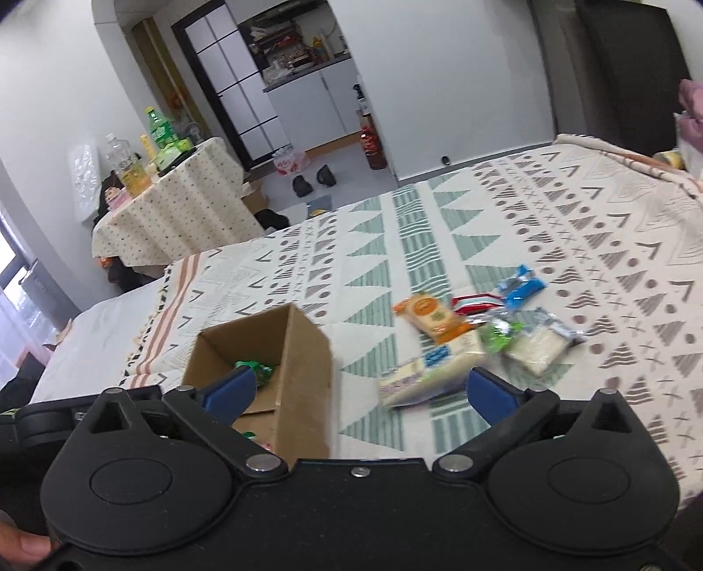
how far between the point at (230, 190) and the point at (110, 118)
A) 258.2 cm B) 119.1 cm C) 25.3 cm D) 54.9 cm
B

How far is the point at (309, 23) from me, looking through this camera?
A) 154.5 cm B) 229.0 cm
B

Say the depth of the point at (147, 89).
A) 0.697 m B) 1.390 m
B

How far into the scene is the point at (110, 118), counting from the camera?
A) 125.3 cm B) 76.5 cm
A

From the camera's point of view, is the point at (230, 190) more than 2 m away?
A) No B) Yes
A

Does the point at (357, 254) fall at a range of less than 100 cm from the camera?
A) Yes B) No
A

